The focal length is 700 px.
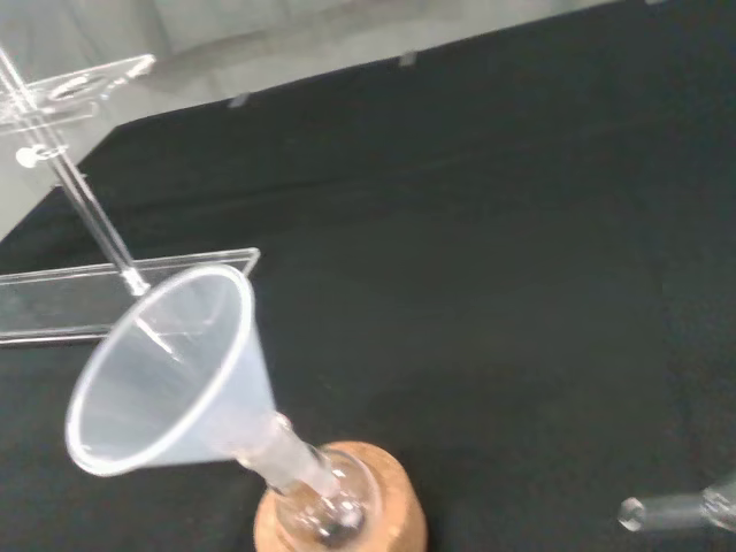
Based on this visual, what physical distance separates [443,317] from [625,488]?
17.4cm

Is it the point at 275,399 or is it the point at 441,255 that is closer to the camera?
the point at 275,399

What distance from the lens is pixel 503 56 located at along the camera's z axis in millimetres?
821

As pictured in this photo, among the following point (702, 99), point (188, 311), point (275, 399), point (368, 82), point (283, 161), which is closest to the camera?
point (188, 311)

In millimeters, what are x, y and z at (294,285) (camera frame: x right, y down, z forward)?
(-62, 7, 568)

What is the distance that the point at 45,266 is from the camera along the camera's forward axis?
74.7 centimetres

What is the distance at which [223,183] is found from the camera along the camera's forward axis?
2.555 ft

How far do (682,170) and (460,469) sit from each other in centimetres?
30.2

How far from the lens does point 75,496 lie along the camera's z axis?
0.450 m

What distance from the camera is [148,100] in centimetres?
107.2

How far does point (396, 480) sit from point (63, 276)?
492 mm

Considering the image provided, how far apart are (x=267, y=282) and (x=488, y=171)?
21.6 centimetres

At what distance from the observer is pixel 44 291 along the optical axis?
69.2 cm

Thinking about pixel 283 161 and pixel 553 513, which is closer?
pixel 553 513

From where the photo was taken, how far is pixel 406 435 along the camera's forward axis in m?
0.404

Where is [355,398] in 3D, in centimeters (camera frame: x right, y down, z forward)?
(-1.0, 7.7, 44.1)

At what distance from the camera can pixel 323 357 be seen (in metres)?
0.483
